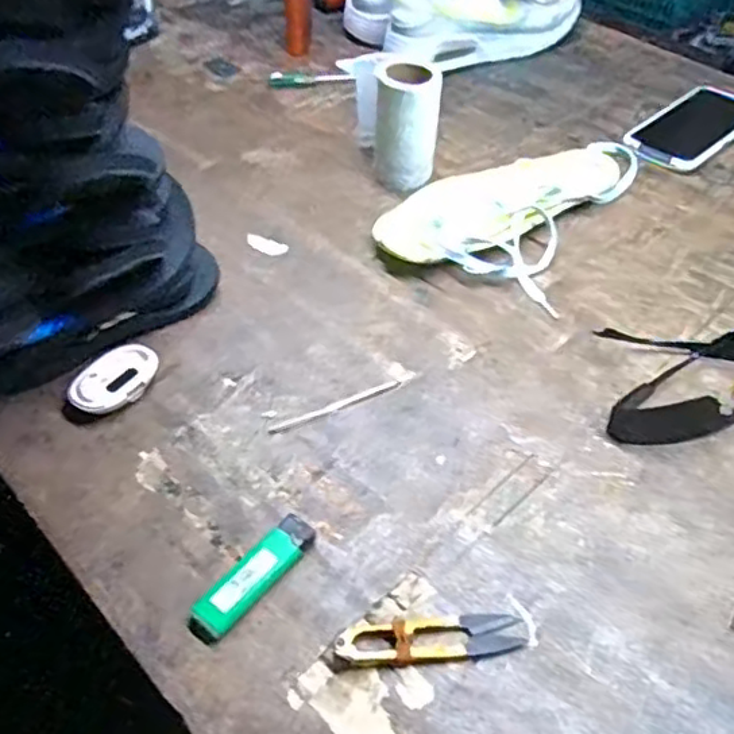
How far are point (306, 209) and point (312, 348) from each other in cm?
17.5

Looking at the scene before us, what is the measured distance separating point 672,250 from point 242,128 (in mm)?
430

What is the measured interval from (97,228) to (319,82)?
1.344 feet

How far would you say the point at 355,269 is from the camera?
0.615 metres

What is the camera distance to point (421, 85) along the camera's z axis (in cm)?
62.7

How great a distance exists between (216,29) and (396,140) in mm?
375

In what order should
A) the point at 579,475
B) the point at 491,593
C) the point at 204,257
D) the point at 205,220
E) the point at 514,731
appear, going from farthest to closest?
1. the point at 205,220
2. the point at 204,257
3. the point at 579,475
4. the point at 491,593
5. the point at 514,731

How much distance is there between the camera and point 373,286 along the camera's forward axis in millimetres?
601

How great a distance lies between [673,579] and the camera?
0.431m

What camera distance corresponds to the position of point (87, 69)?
1.442 feet

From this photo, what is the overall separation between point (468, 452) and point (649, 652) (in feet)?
0.514

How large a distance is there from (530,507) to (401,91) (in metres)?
0.366

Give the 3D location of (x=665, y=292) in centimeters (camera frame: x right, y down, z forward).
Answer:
(23.8, -6.0, 59.6)

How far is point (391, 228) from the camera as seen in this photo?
0.623m

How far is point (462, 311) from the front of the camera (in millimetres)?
582

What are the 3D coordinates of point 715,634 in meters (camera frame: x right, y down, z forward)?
(0.191, 0.146, 0.409)

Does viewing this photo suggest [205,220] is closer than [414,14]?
Yes

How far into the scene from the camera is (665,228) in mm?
647

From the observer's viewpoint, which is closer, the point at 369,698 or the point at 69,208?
the point at 369,698

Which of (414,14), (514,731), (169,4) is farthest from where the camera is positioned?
(169,4)

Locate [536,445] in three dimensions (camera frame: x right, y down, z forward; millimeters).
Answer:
(112, 52, 496)

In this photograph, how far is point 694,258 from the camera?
0.623 meters

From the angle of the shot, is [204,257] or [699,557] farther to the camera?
[204,257]
